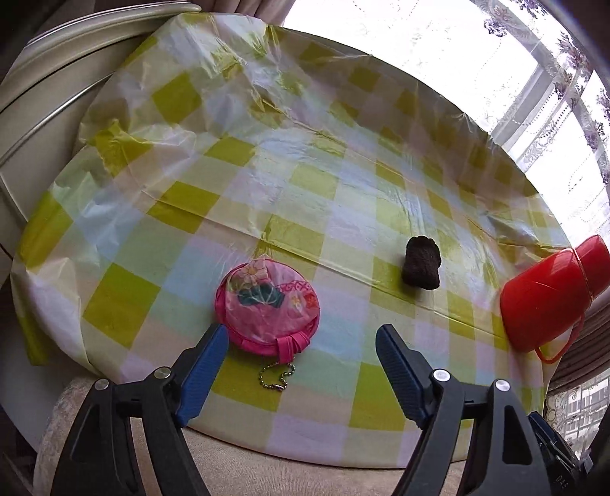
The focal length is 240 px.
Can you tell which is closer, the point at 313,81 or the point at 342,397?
the point at 342,397

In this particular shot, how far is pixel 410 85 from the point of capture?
0.36 m

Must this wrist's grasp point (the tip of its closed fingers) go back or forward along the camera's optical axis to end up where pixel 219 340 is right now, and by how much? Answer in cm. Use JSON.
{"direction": "back", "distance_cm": 3.0}

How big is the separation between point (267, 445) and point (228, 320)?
9.3 centimetres

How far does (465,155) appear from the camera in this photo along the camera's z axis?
1.347ft

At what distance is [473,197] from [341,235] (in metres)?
0.45

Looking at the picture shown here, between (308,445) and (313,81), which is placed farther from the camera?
(313,81)

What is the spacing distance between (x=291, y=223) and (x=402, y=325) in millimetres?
148

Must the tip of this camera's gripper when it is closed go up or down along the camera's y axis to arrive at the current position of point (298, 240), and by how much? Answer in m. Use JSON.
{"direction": "up", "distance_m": 0.056}

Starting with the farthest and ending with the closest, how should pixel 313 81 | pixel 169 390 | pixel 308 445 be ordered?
pixel 313 81 → pixel 308 445 → pixel 169 390

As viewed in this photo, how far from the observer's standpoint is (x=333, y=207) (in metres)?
0.26

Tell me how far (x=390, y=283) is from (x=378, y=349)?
0.14m

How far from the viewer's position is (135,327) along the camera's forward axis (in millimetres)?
138

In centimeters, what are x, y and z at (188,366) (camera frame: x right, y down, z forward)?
(-4.3, 3.9, 7.6)

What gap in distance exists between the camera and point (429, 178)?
412 mm

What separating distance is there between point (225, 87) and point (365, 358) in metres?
0.37

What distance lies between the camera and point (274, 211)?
23.2 cm

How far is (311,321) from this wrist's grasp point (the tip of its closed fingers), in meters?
0.04

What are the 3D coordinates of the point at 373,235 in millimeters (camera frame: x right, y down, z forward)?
(82, -31, 258)

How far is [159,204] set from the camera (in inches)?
7.69

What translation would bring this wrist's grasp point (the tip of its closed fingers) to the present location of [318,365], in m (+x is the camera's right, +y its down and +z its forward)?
(0.013, 0.043, 0.036)

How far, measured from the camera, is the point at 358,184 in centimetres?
30.6

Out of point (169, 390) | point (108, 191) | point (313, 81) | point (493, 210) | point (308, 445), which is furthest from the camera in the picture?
point (493, 210)

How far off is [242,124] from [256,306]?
273 mm

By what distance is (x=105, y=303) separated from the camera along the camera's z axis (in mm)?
136

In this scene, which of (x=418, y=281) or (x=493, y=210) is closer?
(x=418, y=281)

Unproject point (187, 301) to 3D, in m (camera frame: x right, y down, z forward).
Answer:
(-0.086, 0.029, 0.162)
